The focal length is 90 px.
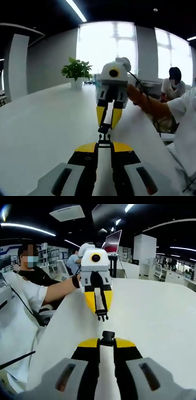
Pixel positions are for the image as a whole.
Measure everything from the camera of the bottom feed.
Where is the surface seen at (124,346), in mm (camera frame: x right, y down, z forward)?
(29, 51, 86)

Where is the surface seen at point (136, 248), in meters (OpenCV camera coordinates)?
(2.225, -3.251, 4.056)

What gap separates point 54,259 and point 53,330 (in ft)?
19.769

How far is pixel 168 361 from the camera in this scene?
0.096 meters

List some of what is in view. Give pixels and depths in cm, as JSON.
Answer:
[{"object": "monitor", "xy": [114, 241], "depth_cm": 65.3}]

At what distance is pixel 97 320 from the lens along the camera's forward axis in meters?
0.226

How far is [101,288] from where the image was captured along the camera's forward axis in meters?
0.211

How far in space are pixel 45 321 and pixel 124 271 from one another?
1.937 meters

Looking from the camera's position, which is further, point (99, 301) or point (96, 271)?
point (99, 301)

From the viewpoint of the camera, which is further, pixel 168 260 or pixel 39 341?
pixel 168 260

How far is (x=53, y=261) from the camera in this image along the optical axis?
184.09 inches

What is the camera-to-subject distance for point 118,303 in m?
0.302

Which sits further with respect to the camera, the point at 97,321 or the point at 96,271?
the point at 96,271

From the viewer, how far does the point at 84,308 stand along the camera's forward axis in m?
0.276

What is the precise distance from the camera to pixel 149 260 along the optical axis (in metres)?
3.402

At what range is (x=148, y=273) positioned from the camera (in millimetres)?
3938

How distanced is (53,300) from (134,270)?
2.034 metres

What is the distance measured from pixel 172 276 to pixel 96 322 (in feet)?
9.996
